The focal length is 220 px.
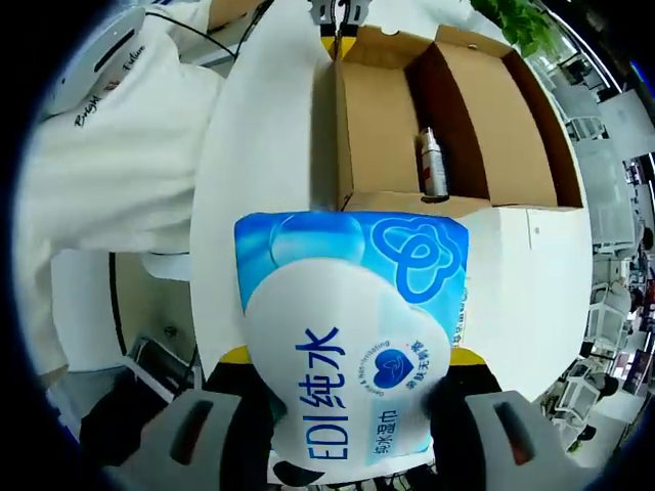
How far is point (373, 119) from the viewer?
0.862 feet

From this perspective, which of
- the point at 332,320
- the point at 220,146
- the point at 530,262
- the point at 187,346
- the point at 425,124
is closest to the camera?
the point at 332,320

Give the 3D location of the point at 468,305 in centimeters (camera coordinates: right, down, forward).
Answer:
(18.2, 8.4, 27.5)

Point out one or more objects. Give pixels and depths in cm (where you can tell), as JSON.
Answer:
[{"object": "white shirt", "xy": [113, 153]}, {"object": "box", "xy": [379, 123], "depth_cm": 26.4}, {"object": "can", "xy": [433, 163], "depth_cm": 24.5}]

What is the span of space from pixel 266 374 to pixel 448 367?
0.074 m

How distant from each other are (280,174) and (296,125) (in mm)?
76

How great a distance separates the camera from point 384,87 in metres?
0.271

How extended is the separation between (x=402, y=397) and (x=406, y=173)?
26.1 cm

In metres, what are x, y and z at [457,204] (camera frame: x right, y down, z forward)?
(0.112, -0.045, 0.190)

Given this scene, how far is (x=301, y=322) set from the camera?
0.205ft

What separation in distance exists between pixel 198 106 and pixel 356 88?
0.241 metres

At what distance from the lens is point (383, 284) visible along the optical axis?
66 mm

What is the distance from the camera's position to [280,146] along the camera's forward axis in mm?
244

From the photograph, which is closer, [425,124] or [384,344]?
[384,344]

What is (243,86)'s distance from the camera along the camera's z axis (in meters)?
0.238

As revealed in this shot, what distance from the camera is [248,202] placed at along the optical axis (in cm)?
23.4

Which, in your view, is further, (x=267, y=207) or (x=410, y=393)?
(x=267, y=207)

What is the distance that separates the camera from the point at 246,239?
0.226ft
